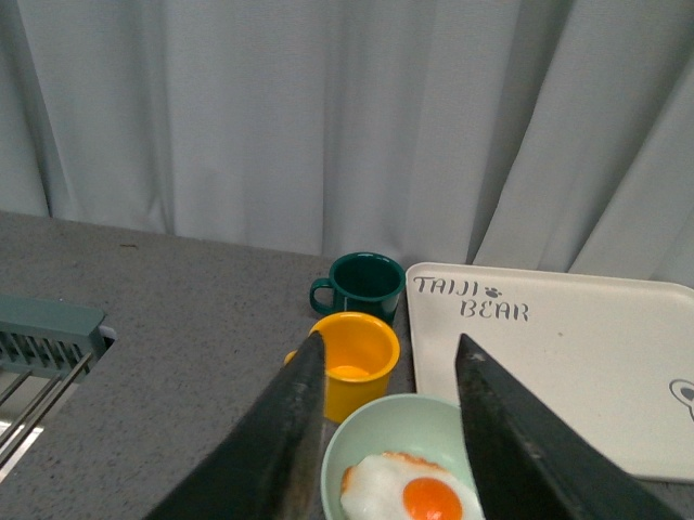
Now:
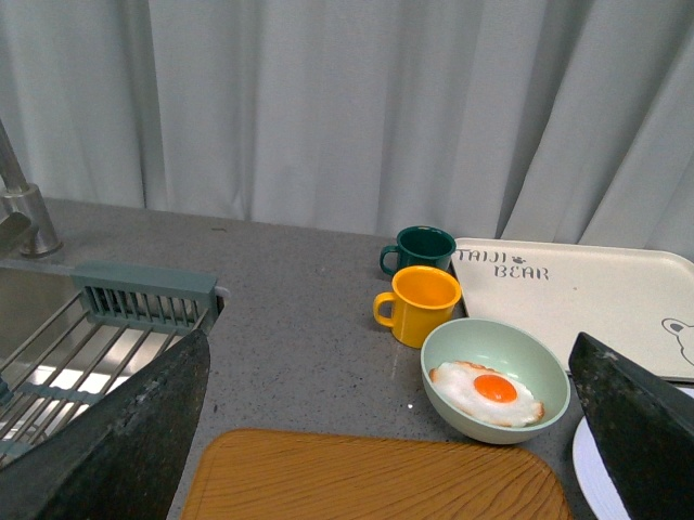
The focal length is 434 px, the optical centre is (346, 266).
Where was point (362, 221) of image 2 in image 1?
[304, 239]
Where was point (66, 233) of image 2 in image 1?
out of view
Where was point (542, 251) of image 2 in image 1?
[523, 282]
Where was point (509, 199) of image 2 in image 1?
[483, 216]
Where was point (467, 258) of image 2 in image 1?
[429, 289]
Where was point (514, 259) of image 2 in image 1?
[487, 291]
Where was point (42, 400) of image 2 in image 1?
out of view
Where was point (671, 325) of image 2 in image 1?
[682, 390]
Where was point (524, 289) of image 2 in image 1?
[495, 334]
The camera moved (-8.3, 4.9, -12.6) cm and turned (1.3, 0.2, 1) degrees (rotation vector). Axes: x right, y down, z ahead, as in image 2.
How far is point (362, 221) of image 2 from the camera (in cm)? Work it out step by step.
In image 1: (304, 239)
Lens distortion: small
Without the rotation = (304, 239) rotated by (-1.3, -0.2, -1) degrees = (302, 250)
Disparity in x = 302 − 362 = -60 px
Pixels from centre = 302 − 346 = -44 px
Depth = (focal length × move right − pixels from centre × move ahead) ÷ disparity = (434 × (-8.3) − (-44) × (-12.6)) ÷ (-60) = (-3602.2 − 554.4) ÷ (-60) = -4156.6 ÷ (-60) = 69.3 cm
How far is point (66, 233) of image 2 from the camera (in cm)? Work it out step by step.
In image 1: out of view, so can't triangulate
Depth by eye ≈ 66.4 cm
